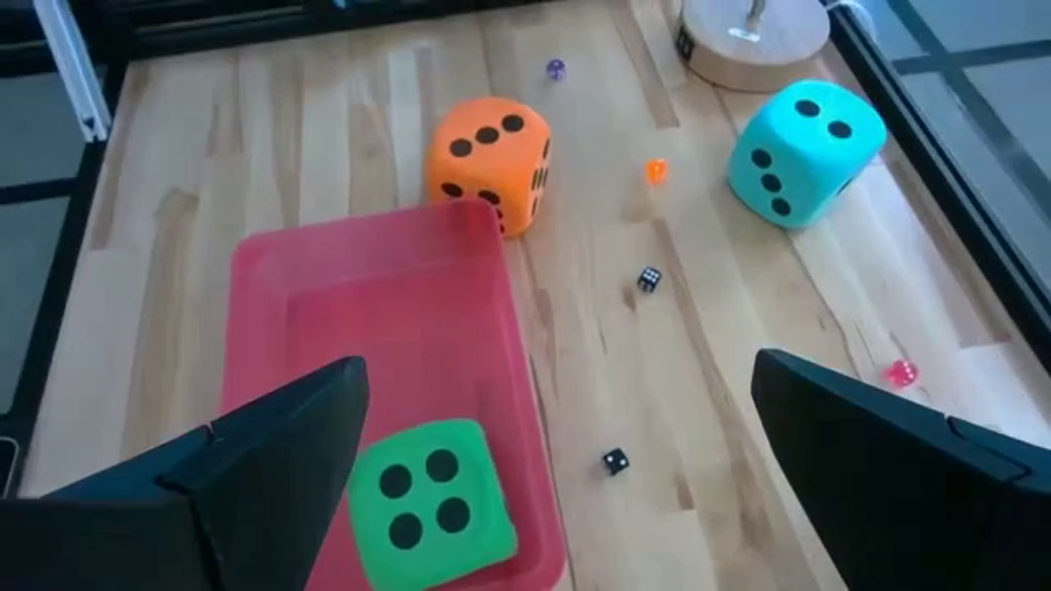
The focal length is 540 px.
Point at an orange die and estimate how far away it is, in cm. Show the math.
Position in the image: (490, 156)
Endpoints: (474, 197), (514, 101)
Span in the image = sqrt((514 - 474)^2 + (197 - 101)^2) = 104 px
Physical span: about 8.1 cm
Distance from the camera = focal length * physical span / span in the image = 540 * 8.1 / 104 = 42.1 cm
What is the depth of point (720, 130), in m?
0.490
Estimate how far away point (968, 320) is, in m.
0.396
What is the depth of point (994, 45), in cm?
173.9
